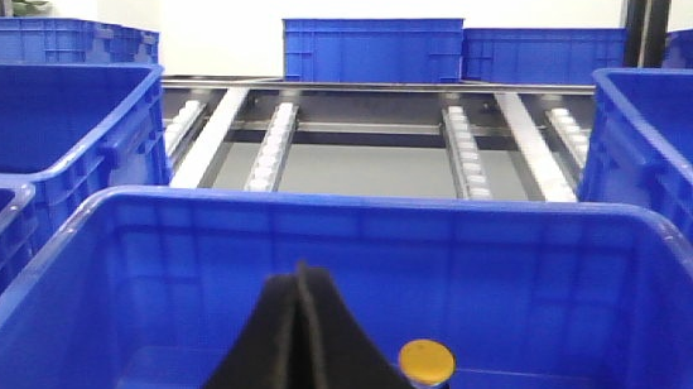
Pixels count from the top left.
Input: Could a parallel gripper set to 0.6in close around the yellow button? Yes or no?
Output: No.
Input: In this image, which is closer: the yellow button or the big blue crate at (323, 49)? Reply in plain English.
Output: It looks like the yellow button is nearer.
